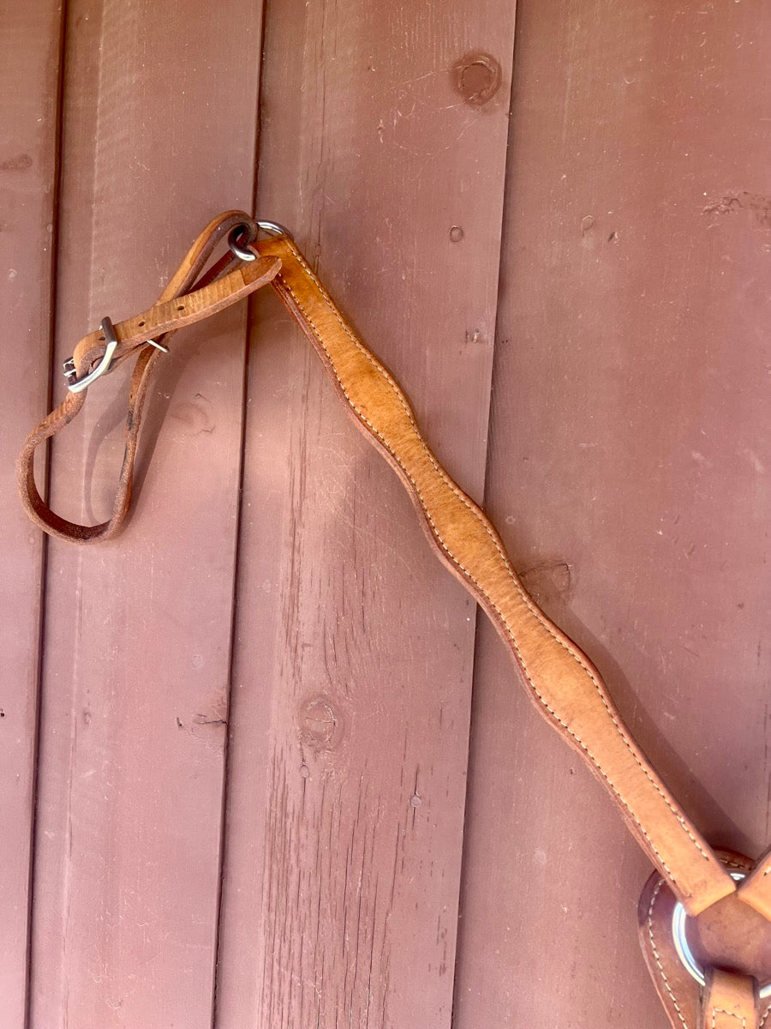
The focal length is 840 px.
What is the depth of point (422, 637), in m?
0.48
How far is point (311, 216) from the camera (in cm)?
49.2
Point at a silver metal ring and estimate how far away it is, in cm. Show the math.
Position in the image: (243, 246)
Endpoints: (228, 246), (283, 225)
Size in the image = √((283 − 228)² + (246 − 225)²) = 59 px
True size ≈ 3.3 cm
Depth = focal length × true size / size in the image = 840 × 3.3 / 59 = 47.0 cm
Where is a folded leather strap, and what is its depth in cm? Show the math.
Position in the image: (130, 344)
Endpoints: (35, 520), (245, 217)
Size in the image = √((245 − 35)² + (520 − 217)²) = 369 px
True size ≈ 20.7 cm
Depth = focal length × true size / size in the image = 840 × 20.7 / 369 = 47.1 cm
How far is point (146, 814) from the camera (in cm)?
52.8
